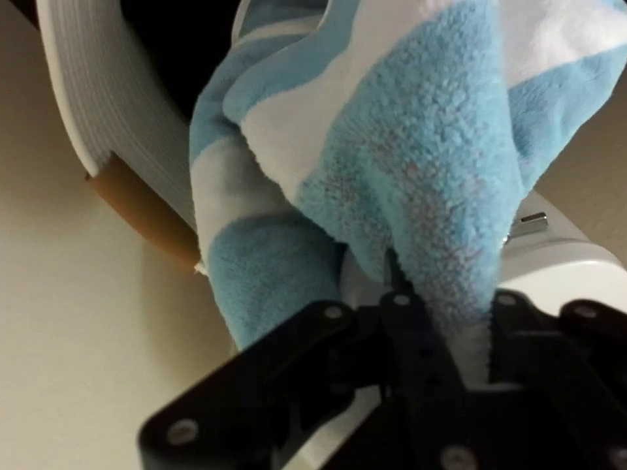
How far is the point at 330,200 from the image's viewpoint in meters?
0.147

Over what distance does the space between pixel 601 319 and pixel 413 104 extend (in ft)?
0.236

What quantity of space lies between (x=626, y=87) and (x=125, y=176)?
37.05 inches

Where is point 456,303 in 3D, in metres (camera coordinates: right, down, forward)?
(0.039, 0.019, 0.127)

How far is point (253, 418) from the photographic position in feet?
0.290

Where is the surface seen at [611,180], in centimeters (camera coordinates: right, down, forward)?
(50.8, -9.3, 78.7)

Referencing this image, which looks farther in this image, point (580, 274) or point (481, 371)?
point (580, 274)

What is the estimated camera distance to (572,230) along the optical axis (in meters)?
0.561

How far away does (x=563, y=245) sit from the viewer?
528 mm

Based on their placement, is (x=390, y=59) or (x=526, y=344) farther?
(x=390, y=59)

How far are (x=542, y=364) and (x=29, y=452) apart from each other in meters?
0.676

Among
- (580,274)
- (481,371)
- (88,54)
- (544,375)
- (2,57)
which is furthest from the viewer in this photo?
(2,57)

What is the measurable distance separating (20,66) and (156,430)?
998 millimetres

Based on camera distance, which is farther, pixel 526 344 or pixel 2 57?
pixel 2 57

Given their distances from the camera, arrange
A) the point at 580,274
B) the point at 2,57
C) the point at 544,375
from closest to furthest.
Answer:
the point at 544,375, the point at 580,274, the point at 2,57

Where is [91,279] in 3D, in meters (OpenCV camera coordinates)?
(-0.363, 0.073, 0.812)

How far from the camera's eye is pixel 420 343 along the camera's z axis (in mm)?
100

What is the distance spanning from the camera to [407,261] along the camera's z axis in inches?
5.21

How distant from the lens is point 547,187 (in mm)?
850

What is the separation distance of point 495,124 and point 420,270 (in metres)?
0.045

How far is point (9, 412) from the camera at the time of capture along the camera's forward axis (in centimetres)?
59.8

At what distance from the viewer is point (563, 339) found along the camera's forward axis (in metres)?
0.100

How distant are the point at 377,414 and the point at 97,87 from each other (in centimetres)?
38.4
